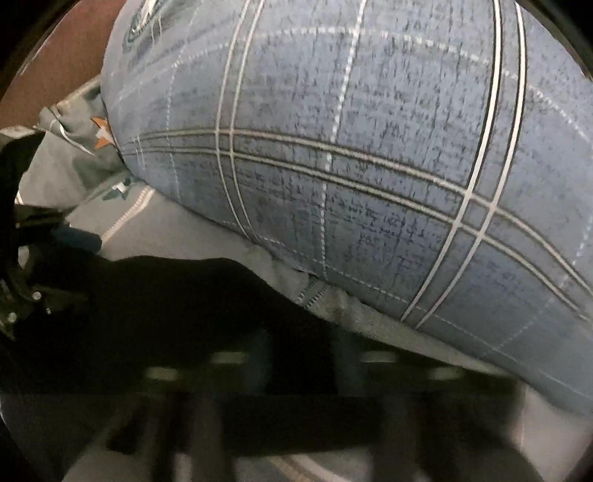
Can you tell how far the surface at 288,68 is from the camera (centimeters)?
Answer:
10.0 cm
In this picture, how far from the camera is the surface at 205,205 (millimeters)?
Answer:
196 mm
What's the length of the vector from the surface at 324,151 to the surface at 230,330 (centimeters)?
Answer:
12.0 cm
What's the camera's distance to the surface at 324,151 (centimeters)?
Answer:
11.7 cm
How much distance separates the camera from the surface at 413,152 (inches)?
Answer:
3.7 in
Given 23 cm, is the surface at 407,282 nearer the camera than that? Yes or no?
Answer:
yes
